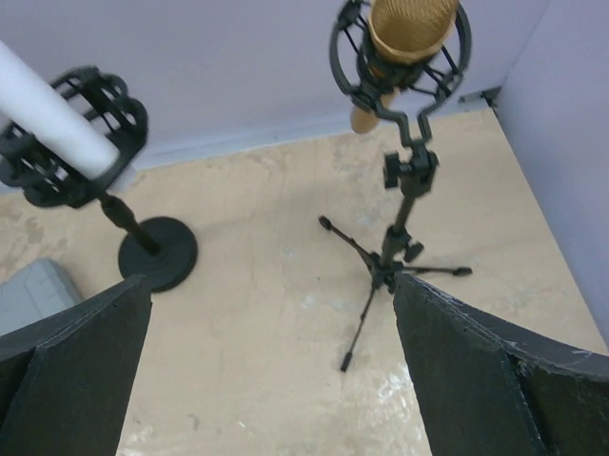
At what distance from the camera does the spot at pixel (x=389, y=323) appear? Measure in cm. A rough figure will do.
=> 51 centimeters
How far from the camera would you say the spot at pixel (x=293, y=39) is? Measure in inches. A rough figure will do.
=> 20 inches
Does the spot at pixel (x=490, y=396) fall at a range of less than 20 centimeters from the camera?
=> yes
